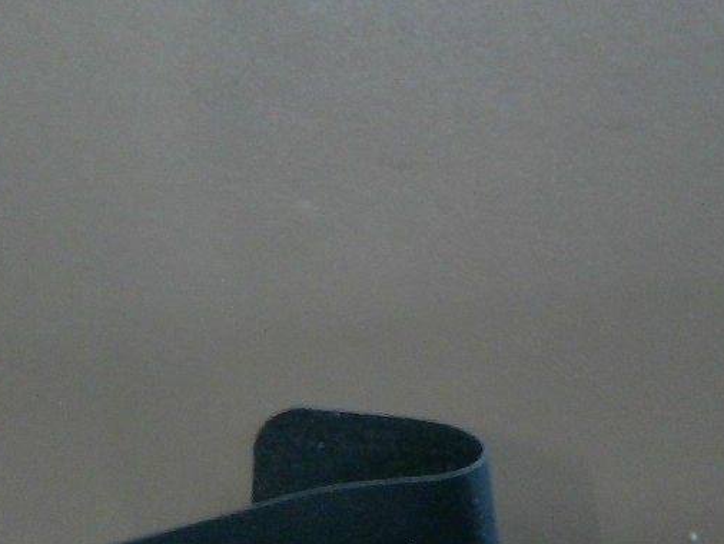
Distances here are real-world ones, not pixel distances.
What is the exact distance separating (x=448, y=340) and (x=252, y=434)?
0.053 meters

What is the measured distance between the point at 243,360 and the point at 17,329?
0.056 m

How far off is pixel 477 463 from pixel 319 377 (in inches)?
1.61

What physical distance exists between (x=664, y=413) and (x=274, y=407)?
0.296 feet

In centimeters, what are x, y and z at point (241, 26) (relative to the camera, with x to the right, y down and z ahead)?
(-2.6, -5.3, 14.4)

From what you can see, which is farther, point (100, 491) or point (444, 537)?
point (100, 491)

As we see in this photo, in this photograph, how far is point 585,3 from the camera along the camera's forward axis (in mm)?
134

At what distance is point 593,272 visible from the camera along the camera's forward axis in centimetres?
14.4

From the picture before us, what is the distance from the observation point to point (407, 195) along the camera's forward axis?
0.145 metres

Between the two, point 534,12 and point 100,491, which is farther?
point 100,491

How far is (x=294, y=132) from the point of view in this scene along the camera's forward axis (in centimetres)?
14.6

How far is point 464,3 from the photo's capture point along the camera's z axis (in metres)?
0.137

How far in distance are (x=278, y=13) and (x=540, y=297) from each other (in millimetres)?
84

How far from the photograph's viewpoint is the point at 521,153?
140 mm

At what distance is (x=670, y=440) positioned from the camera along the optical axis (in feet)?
0.487

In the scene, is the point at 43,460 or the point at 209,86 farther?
the point at 43,460

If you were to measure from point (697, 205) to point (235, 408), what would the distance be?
0.114 metres

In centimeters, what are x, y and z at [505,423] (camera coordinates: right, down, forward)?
(3.3, 3.5, 15.2)

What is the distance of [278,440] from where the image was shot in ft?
0.522

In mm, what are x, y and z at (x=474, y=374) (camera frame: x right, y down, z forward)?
(26, 24, 151)

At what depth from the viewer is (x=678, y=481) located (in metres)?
0.150
